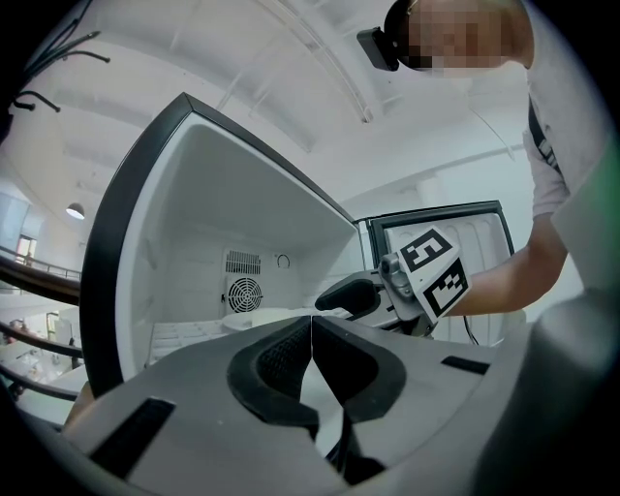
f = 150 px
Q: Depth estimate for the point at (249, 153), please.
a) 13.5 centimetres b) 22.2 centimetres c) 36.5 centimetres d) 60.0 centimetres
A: a
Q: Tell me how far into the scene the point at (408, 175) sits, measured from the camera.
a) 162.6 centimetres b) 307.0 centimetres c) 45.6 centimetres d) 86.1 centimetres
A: a
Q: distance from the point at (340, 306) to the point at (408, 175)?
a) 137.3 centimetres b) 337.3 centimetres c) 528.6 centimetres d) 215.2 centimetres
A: d
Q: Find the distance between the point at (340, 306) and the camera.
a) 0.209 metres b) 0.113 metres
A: a
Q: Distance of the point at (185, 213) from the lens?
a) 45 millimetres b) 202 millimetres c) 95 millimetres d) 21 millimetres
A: b
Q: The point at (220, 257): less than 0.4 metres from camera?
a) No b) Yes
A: b
